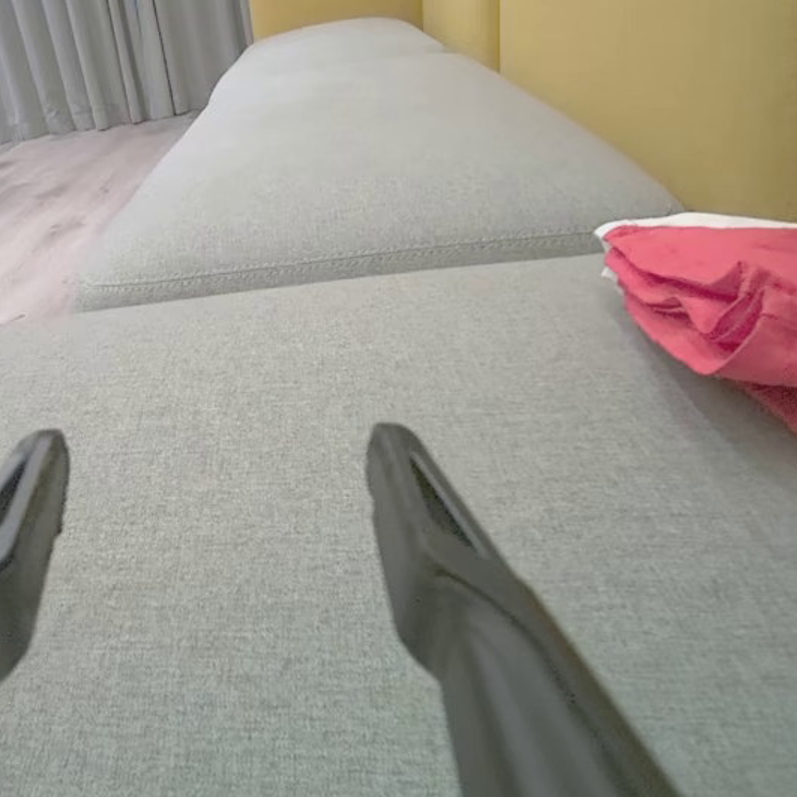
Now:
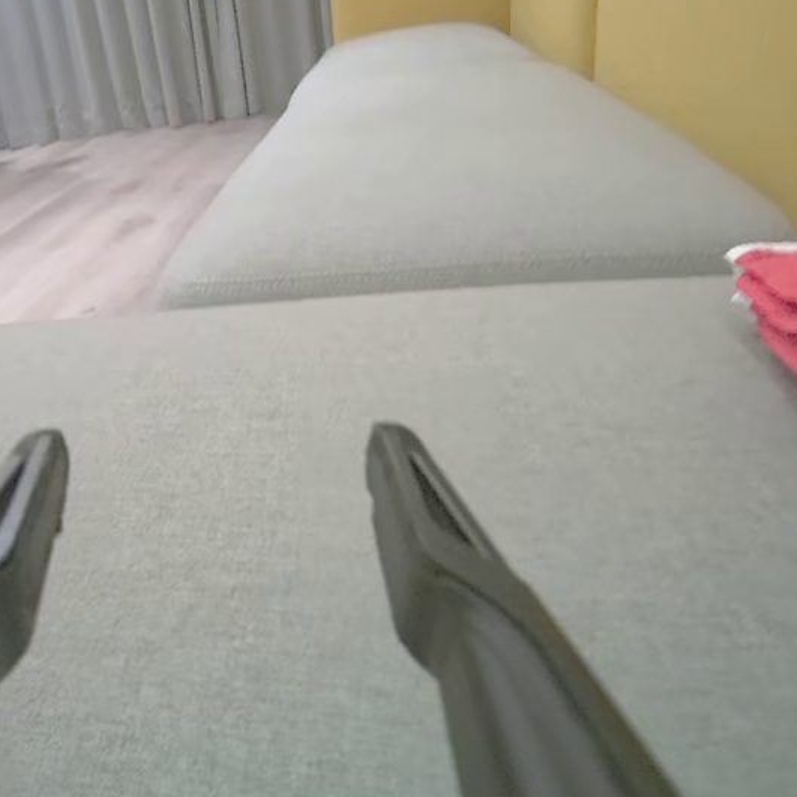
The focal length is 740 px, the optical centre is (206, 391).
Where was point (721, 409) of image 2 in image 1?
[587, 380]
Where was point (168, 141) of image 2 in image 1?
[95, 144]
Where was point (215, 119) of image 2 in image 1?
[142, 120]
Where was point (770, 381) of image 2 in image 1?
[635, 351]
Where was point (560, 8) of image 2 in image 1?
[466, 0]
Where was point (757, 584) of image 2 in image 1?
[609, 547]
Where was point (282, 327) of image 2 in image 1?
[181, 325]
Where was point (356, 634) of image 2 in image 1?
[229, 623]
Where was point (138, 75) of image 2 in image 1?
[62, 78]
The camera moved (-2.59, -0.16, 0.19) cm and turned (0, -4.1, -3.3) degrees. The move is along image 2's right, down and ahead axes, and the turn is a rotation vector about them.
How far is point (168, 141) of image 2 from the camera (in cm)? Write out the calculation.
Match in image 1: (95, 144)
Lens distortion: small
Corrected for the turn = (95, 144) rotated by (0, 4.1, 3.3) degrees = (163, 141)
Disparity in x = 163 - 168 = -5 px, too small to triangulate
Estimated depth ~ 333.8 cm
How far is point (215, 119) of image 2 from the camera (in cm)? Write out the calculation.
Match in image 1: (142, 120)
Lens distortion: small
Corrected for the turn = (142, 120) rotated by (0, 4.1, 3.3) degrees = (211, 119)
Disparity in x = 211 - 215 = -4 px, too small to triangulate
Estimated depth ~ 368.4 cm
